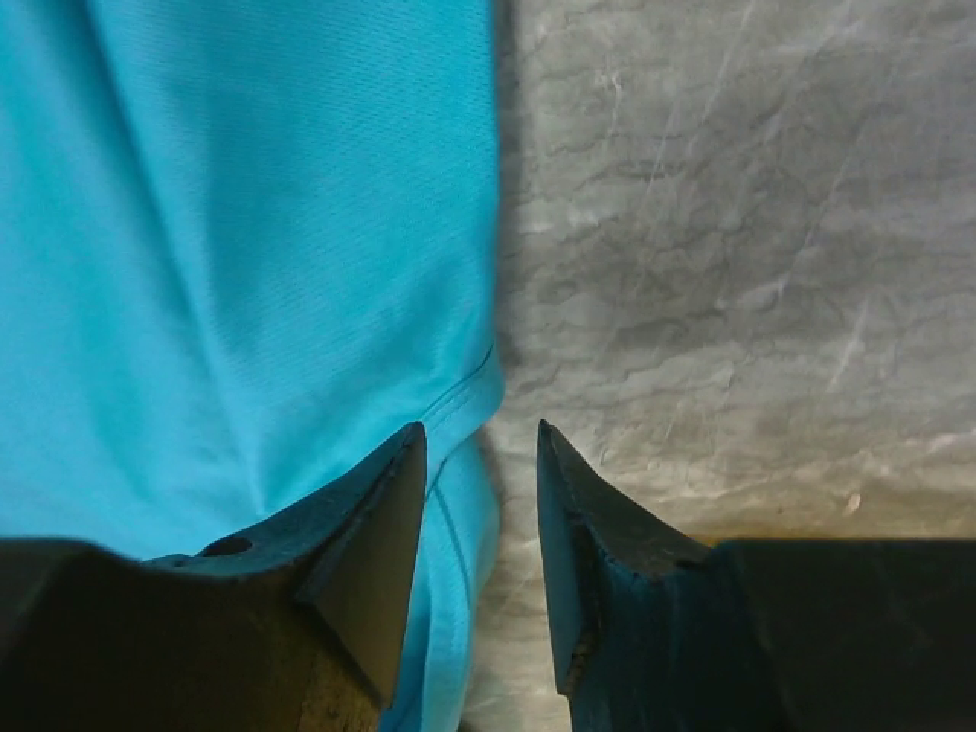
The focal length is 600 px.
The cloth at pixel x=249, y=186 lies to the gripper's left.
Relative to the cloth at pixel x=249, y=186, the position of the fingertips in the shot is lower.
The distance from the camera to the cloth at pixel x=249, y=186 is 14.2 centimetres.
